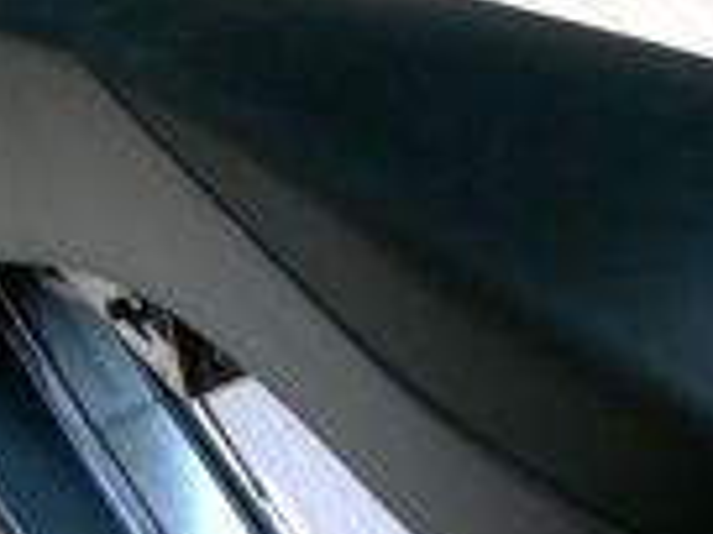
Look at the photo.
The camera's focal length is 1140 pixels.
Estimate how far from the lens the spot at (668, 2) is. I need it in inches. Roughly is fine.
Approximately 13 in.
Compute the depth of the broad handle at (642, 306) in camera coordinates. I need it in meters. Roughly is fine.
The camera is 0.07 m from the broad handle at (642, 306).
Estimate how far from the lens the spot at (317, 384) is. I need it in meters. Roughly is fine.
Close to 0.09 m.
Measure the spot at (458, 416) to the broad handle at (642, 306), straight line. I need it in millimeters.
roughly 15 mm
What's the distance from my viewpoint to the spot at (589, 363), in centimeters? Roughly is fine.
It's 7 cm away.
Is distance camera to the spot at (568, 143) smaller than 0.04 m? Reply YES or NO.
NO
